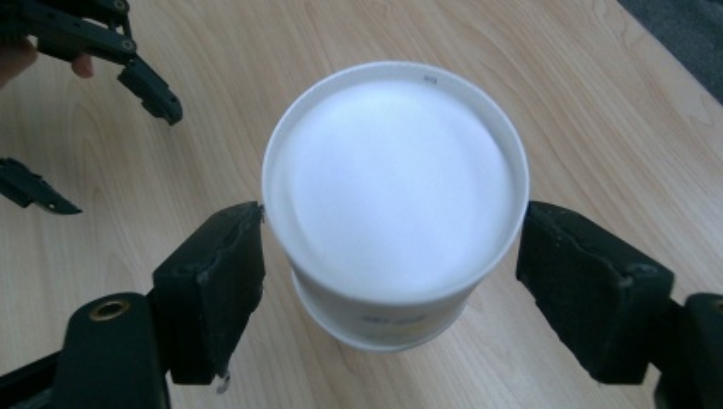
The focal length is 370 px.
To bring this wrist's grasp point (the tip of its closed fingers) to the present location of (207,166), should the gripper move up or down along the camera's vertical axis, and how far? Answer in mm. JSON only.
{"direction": "up", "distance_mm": 37}

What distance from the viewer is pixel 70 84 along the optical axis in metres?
0.329

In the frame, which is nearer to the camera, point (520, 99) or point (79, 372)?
point (79, 372)

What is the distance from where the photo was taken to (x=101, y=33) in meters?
0.203

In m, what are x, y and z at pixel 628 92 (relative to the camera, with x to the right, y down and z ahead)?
(0.216, -0.090, 0.296)

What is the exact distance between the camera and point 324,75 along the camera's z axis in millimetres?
316

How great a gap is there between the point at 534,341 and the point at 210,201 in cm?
24.8

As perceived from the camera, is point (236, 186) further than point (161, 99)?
Yes

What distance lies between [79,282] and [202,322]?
0.883 feet

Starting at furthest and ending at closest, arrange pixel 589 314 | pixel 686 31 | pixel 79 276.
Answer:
pixel 686 31, pixel 79 276, pixel 589 314

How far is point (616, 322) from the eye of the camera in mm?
66

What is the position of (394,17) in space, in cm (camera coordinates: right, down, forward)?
(3.1, -16.9, 33.5)

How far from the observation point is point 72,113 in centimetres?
31.8

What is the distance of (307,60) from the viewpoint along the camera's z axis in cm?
32.3

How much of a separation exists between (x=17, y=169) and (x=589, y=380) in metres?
0.336

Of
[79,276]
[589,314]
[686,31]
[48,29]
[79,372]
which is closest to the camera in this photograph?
[79,372]

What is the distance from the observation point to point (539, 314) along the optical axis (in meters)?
0.243

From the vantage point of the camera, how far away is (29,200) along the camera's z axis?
0.181 meters

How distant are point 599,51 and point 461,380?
28.8cm

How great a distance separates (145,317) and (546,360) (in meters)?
0.245

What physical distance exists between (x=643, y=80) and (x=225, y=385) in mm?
390

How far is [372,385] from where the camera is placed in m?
0.234

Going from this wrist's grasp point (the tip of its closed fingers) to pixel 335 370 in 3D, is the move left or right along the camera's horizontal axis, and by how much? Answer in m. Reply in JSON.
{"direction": "left", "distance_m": 0.025}

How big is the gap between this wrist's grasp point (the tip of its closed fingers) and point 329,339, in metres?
0.159

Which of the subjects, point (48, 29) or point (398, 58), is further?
point (398, 58)

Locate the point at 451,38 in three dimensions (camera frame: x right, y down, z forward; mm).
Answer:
(79, -145, 323)

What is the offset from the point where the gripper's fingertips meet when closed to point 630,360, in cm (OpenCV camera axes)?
(4.1, 2.3, -4.4)
